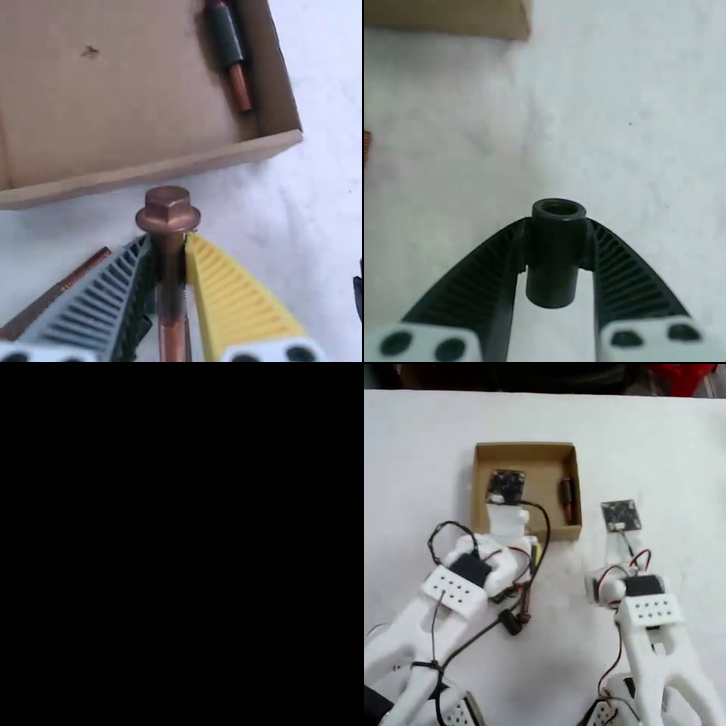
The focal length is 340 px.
Can you tell how far pixel <374, 222> is from the camera? Answer: 16.7 centimeters
How much distance separates the camera from the black sleeve near <556, 253>? Answer: 11.6 centimeters
Can you tell how far pixel <384, 46> is from the camera? Answer: 16.3 centimeters
What depth would a depth sensor at the camera report for pixel <370, 19>? Answer: 14.8 centimeters
